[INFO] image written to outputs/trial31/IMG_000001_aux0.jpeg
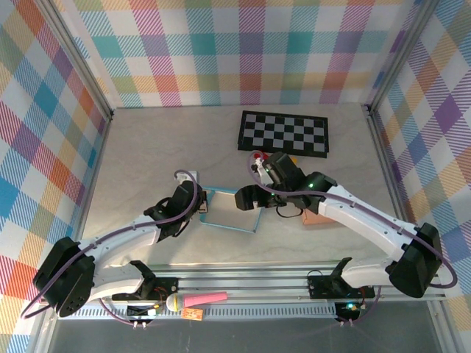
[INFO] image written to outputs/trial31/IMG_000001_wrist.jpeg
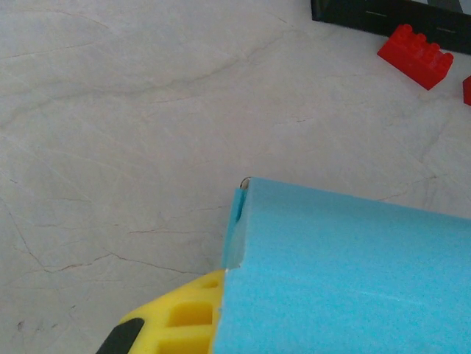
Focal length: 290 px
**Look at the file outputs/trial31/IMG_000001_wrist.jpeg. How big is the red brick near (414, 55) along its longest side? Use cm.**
Approximately 6.4 centimeters

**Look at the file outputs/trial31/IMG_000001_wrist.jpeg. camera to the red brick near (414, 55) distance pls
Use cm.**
Approximately 27.3 centimeters

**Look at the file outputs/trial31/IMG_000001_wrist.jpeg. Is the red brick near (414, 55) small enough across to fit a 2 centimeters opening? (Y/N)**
N

